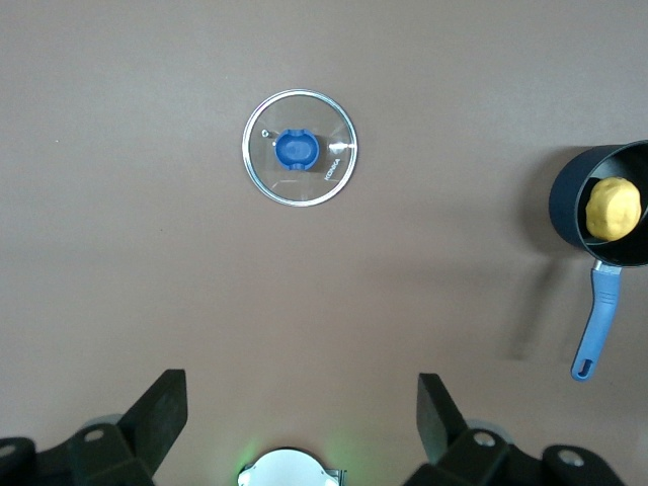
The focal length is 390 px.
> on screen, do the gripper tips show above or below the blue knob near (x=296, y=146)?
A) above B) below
B) below
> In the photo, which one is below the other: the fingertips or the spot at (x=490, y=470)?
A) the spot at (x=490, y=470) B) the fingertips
A) the spot at (x=490, y=470)
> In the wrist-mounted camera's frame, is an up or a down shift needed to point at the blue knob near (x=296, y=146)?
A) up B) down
A) up
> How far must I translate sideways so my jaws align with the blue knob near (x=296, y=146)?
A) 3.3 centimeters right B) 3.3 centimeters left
B) 3.3 centimeters left
